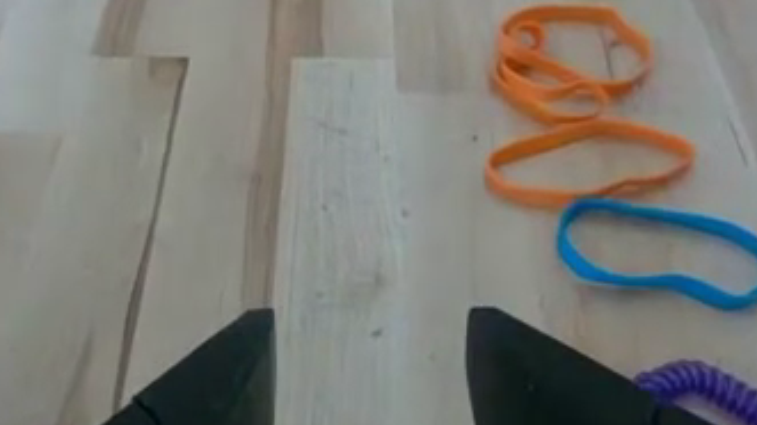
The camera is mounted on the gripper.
In its own frame, the gripper should go toward the ribbed purple coil by 11.4 cm to the right and 7.3 cm down.
The ribbed purple coil has a depth from the camera of 21.2 cm.
